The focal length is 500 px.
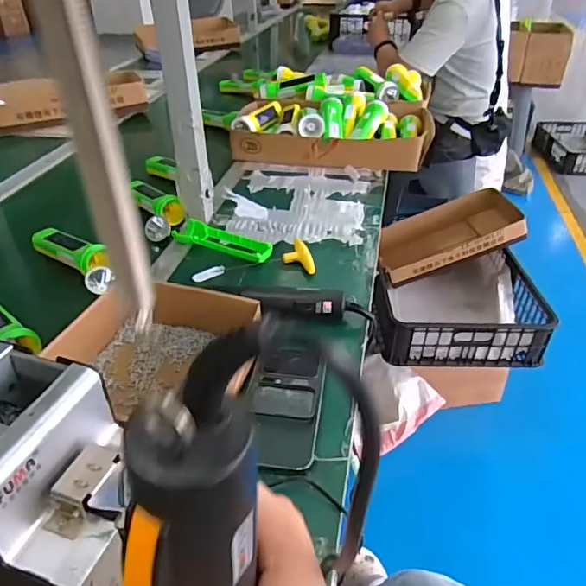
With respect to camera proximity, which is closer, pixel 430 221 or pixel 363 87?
pixel 363 87

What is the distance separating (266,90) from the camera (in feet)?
4.100

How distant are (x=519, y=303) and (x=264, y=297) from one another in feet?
3.095

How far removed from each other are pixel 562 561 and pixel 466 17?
152.1cm

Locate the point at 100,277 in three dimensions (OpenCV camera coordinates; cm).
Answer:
(-27.0, -2.1, 70.4)

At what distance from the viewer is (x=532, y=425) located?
149.8 centimetres

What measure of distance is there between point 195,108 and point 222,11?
5.848ft

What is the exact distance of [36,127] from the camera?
130.1 cm

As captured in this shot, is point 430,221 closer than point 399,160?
No

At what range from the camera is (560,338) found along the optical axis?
162.7 cm

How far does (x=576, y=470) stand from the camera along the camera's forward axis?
140.9 cm

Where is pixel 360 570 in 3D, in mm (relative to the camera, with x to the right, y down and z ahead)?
(142, 580, 1051)

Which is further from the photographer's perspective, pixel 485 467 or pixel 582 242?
pixel 582 242

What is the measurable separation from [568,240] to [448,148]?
946 mm

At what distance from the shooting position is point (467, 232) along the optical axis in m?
1.518

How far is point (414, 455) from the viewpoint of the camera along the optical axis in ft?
5.498

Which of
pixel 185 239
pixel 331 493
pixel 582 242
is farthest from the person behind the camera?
pixel 582 242

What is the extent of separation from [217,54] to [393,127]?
122.4 cm

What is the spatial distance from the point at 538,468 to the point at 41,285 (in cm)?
142.7

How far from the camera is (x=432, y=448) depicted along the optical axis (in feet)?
5.428

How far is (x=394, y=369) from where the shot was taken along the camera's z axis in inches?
51.27

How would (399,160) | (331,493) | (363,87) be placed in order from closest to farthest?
(331,493) → (399,160) → (363,87)

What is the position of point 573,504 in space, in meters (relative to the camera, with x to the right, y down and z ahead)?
(0.781, 0.589, 1.398)
